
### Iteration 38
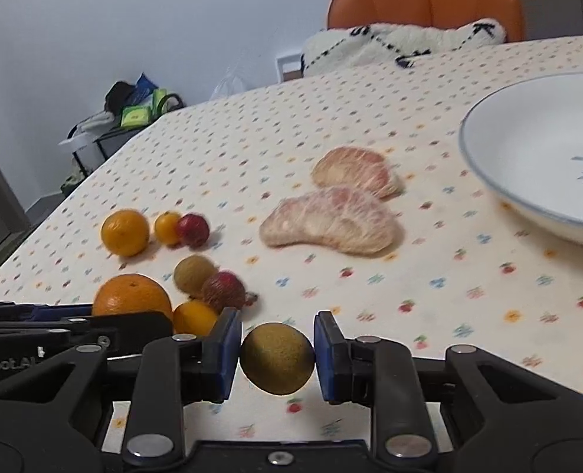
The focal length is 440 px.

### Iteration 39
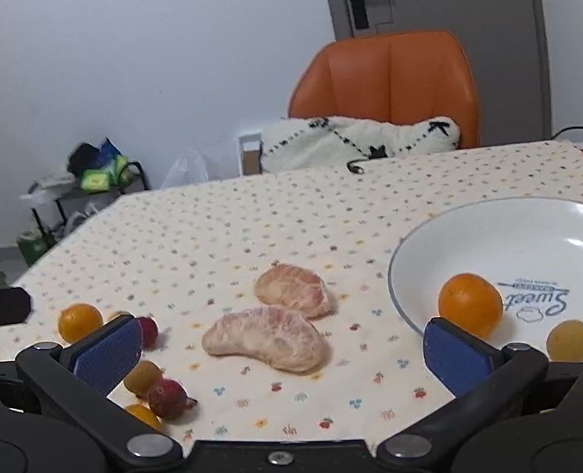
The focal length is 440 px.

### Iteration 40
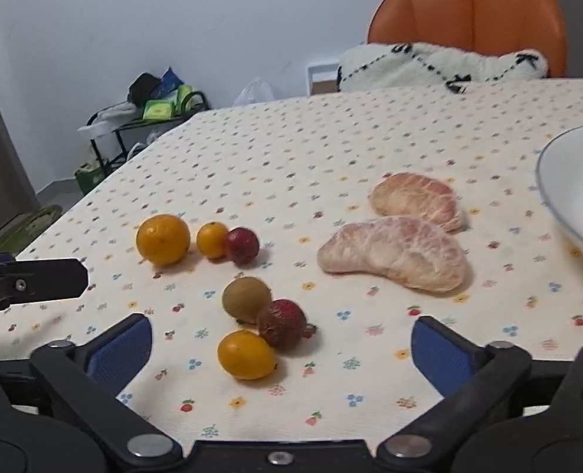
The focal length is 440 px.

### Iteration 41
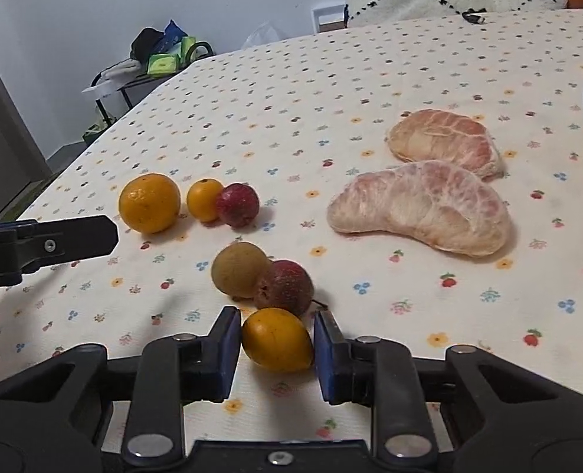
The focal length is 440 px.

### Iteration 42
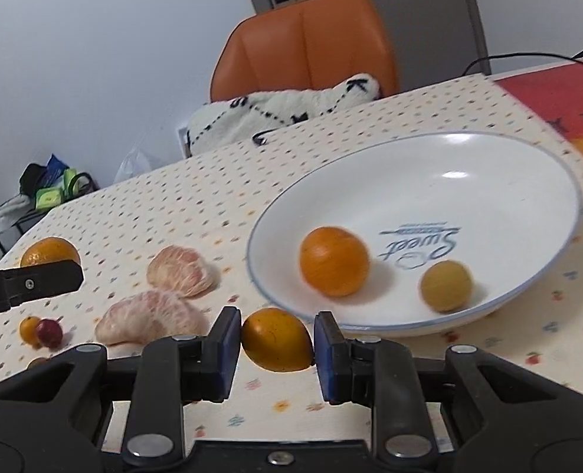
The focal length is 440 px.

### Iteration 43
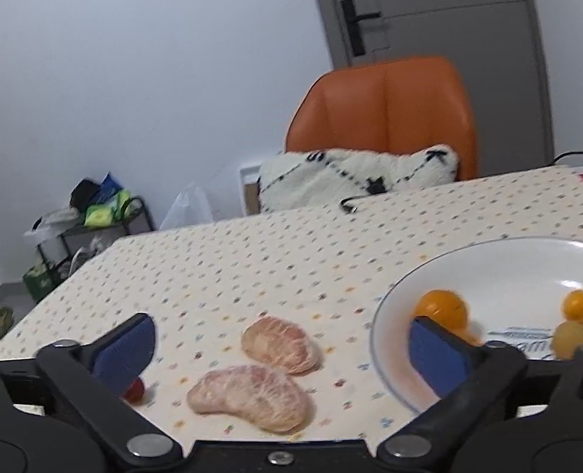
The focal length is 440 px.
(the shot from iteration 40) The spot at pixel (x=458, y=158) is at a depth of 0.357 meters.
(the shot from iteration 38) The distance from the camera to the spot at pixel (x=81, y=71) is 2.014 meters.
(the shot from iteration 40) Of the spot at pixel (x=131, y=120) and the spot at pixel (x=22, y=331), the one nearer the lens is the spot at pixel (x=22, y=331).
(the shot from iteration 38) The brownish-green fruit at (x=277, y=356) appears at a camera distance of 0.123 meters.
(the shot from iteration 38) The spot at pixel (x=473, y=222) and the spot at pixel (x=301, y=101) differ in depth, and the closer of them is the spot at pixel (x=473, y=222).
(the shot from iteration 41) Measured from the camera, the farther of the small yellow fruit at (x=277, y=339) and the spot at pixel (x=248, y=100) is the spot at pixel (x=248, y=100).
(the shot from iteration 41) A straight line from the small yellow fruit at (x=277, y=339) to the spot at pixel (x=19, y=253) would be 0.110 meters long.
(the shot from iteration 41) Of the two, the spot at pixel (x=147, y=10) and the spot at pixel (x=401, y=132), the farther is the spot at pixel (x=147, y=10).
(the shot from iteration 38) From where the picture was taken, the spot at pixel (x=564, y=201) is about 0.226 meters away.
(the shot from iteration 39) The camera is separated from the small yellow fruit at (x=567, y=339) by 0.210 meters.
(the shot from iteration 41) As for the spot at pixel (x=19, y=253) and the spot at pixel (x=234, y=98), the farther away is the spot at pixel (x=234, y=98).
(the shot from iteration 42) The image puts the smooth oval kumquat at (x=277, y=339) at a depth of 0.128 meters.
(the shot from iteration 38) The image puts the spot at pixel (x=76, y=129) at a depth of 1.984 meters.
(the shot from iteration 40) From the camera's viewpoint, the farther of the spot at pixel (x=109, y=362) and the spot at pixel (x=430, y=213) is the spot at pixel (x=430, y=213).
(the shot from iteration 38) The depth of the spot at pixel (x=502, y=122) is 0.278 meters.
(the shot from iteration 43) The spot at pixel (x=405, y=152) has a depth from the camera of 1.001 meters.
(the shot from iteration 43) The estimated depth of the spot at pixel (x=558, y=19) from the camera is 1.249 meters.
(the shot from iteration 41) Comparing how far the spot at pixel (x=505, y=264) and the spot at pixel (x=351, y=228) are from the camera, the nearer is the spot at pixel (x=505, y=264).
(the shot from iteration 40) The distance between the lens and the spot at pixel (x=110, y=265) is 0.332 meters.
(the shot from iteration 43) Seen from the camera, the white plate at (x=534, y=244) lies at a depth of 0.319 meters.
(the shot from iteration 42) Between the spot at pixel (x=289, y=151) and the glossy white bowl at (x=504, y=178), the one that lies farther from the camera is the spot at pixel (x=289, y=151).
